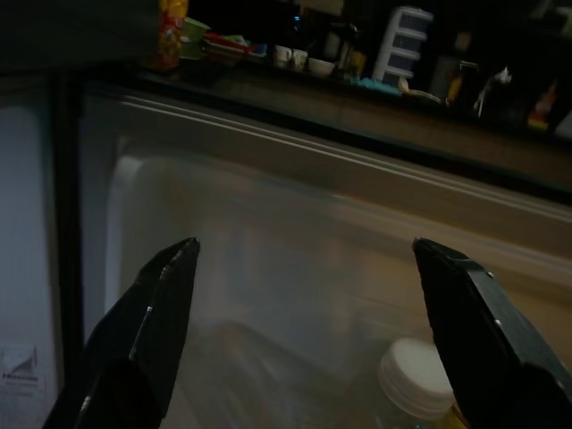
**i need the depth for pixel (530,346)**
I'd estimate 7 centimeters.

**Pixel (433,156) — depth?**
24 centimeters.

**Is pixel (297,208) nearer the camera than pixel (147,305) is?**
no

